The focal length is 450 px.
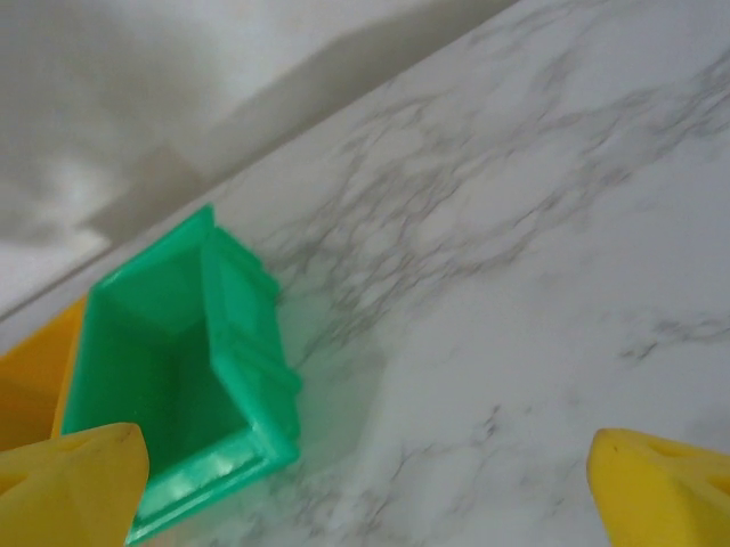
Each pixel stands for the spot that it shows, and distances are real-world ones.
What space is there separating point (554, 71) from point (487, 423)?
0.877 feet

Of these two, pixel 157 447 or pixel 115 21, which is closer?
pixel 157 447

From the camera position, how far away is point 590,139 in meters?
0.285

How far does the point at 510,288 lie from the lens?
0.844ft

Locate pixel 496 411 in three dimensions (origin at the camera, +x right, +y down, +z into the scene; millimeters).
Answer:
(66, 68, 224)

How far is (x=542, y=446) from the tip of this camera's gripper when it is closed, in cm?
14.5

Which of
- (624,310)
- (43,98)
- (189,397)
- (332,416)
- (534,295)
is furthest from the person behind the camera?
(43,98)

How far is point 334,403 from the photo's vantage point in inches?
10.79

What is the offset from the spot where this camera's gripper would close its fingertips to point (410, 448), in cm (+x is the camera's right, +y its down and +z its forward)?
(2.3, 5.4, 14.3)

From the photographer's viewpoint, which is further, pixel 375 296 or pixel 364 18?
pixel 364 18

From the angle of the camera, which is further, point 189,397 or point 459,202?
point 189,397

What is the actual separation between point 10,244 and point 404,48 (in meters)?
0.518

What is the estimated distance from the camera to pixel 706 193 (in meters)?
0.230

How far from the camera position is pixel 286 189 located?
0.429 metres

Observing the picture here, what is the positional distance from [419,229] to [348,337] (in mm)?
91

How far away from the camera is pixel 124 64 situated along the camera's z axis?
413mm

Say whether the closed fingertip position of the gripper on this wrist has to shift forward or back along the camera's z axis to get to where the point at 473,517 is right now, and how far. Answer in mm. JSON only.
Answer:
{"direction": "forward", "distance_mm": 111}

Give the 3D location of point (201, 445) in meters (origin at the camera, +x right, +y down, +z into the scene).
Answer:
(-0.112, 0.115, 0.305)

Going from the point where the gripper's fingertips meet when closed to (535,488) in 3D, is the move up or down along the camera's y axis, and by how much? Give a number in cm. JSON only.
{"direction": "down", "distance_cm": 5.8}

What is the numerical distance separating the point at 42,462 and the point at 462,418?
194 millimetres

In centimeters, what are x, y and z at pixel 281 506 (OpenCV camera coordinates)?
(-4.8, 13.1, 25.5)

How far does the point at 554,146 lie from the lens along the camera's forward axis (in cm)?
29.7

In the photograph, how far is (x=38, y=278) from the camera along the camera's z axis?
0.593 meters

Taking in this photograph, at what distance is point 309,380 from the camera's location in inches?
11.54

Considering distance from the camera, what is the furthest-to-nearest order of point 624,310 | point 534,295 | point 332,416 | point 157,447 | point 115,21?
point 115,21
point 157,447
point 332,416
point 534,295
point 624,310

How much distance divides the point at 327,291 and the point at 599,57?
258 mm

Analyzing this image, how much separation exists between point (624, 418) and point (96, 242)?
59.5 cm
